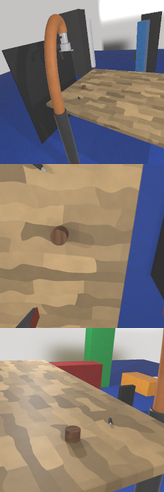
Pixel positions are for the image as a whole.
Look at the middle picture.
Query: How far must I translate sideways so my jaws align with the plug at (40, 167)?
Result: Left 0.115 m.
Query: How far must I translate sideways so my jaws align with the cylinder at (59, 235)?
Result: Left 0.084 m.
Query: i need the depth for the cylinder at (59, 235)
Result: Roughly 0.393 m.
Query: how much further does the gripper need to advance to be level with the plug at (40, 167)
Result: Roughly 0.277 m.
